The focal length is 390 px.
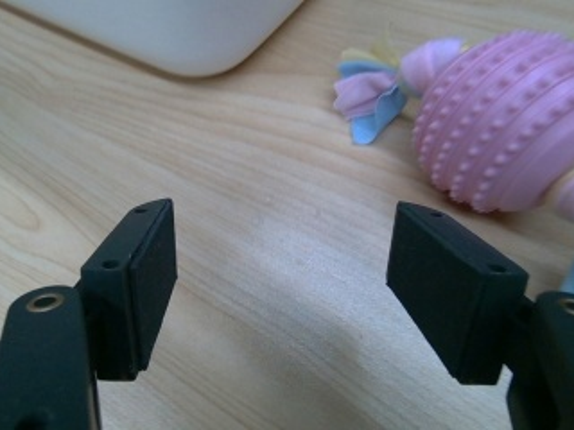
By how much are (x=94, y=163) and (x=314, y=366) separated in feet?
0.396

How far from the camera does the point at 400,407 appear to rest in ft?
0.392

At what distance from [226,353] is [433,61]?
0.124 m

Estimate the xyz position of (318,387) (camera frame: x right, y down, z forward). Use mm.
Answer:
(9, 53, 121)

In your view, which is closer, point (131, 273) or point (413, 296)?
point (131, 273)

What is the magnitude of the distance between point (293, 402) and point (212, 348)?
30mm

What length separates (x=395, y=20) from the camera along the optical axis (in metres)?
0.216

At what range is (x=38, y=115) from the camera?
17.4 centimetres

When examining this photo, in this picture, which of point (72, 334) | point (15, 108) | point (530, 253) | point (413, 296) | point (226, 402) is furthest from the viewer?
point (15, 108)

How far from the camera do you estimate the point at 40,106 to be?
0.579ft

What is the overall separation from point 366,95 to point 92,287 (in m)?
0.137

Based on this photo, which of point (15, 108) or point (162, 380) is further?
point (15, 108)

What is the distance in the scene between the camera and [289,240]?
14.6 centimetres

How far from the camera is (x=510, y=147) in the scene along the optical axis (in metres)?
0.118

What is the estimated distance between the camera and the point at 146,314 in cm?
7.2

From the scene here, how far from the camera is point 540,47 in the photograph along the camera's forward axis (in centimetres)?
11.8

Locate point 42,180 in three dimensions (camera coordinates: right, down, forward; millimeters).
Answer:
(-104, -15, 156)

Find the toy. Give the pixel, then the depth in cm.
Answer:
[519, 133], 11.6 cm
